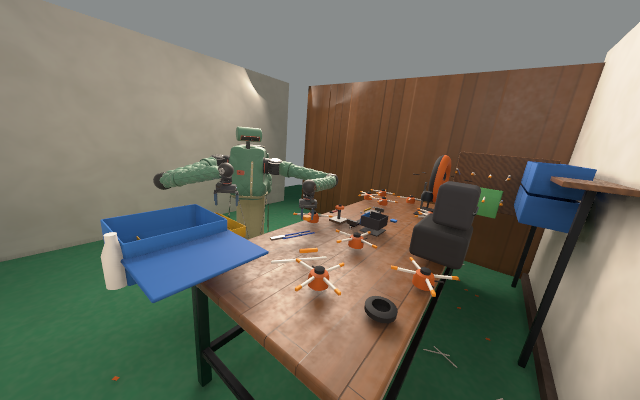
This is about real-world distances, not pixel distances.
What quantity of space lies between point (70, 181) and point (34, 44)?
1278 mm

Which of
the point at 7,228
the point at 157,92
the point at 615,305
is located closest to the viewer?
the point at 615,305

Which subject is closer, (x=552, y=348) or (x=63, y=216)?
(x=552, y=348)

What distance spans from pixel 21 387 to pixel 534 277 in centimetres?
402.7

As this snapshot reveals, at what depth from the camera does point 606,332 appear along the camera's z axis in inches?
42.05

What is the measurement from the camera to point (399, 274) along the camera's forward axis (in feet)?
3.815

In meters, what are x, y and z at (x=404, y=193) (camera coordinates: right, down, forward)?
(1.253, -0.096, 3.404)

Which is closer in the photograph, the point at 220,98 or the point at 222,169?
the point at 222,169

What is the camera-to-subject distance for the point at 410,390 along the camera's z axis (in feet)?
4.517

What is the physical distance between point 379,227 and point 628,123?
1.623 metres

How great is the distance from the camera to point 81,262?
2317 millimetres

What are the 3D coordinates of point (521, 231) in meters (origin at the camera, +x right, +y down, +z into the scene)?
(2.329, 0.364, 2.653)

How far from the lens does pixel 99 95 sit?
8.183 ft

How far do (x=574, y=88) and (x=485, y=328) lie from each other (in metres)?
2.447

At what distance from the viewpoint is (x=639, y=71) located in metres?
1.444

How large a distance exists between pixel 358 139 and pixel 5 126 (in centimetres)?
384.8

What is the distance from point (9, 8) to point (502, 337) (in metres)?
4.934

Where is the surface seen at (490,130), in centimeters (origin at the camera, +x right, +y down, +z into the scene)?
(199.2, -81.2, 268.1)

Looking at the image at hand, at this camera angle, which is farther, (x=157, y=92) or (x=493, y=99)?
(x=157, y=92)

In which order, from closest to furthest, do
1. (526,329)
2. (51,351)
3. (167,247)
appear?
(167,247)
(51,351)
(526,329)

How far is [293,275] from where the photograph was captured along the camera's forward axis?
1.077m

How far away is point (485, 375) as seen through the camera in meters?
1.510

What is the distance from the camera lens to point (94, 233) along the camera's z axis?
8.912ft
